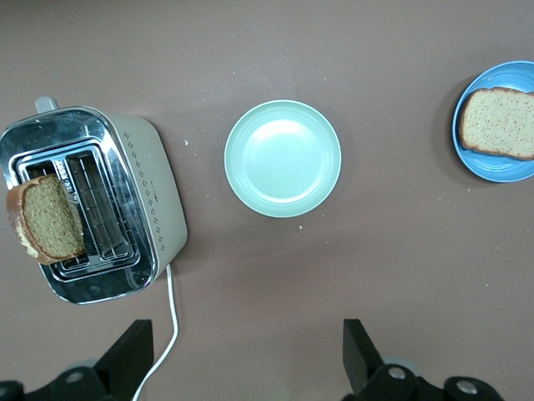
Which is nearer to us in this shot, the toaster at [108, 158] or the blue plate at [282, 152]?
That's the toaster.
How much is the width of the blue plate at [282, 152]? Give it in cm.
About 19.8 cm.
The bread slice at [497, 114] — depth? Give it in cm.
About 54.0 cm from the camera.
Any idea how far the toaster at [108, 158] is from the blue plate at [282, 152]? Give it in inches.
roughly 11.0 in
